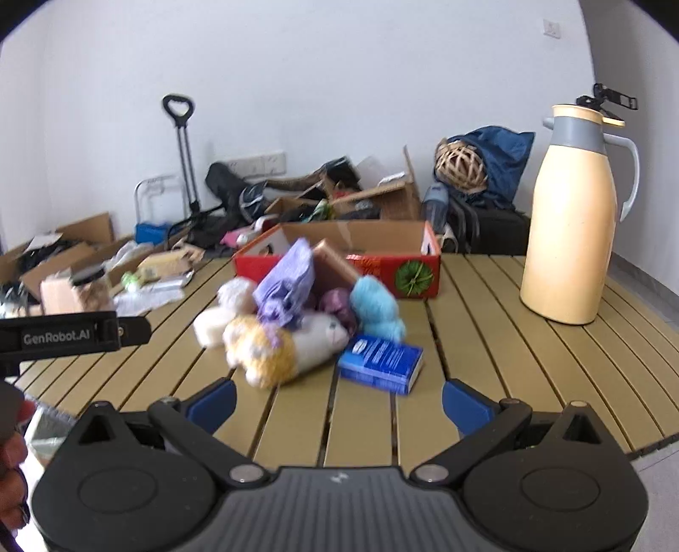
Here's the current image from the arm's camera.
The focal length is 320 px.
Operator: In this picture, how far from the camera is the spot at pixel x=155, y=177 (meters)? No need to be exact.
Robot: Approximately 1.20 m.
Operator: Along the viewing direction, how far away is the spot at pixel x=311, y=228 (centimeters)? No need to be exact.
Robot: Approximately 70 cm.
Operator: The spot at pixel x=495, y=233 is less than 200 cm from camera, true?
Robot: Yes.
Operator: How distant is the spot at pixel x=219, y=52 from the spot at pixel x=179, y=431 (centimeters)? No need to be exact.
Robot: Approximately 149 cm.
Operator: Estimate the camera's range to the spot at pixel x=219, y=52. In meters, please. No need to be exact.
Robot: Approximately 0.94 m.
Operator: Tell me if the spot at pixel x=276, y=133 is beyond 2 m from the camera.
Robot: No.
